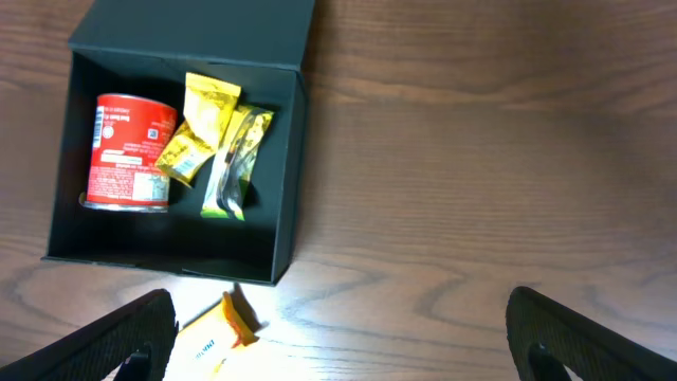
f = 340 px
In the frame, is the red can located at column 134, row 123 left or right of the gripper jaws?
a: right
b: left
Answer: b
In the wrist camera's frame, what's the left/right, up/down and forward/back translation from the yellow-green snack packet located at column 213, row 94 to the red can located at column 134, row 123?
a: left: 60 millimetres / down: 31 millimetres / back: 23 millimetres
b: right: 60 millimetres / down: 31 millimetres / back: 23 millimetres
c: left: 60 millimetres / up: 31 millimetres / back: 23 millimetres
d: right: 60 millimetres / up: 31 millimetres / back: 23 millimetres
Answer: a
